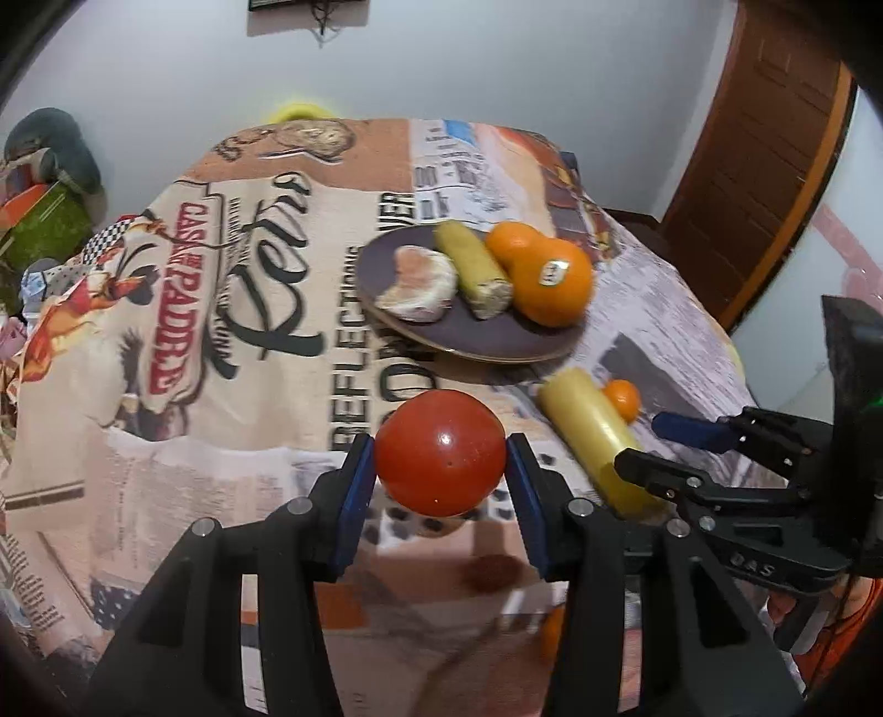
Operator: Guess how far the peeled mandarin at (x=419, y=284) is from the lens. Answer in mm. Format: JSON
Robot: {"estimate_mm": 236}
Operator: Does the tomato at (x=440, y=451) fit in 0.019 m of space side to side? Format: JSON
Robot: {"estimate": false}
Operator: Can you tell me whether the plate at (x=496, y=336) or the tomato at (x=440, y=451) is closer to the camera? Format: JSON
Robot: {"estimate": "tomato"}
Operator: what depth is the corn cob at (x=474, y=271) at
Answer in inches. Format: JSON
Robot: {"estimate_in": 9.8}
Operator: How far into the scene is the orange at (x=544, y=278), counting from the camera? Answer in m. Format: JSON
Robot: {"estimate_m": 0.223}
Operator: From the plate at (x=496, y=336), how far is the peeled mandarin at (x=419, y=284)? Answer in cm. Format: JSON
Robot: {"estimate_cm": 6.7}
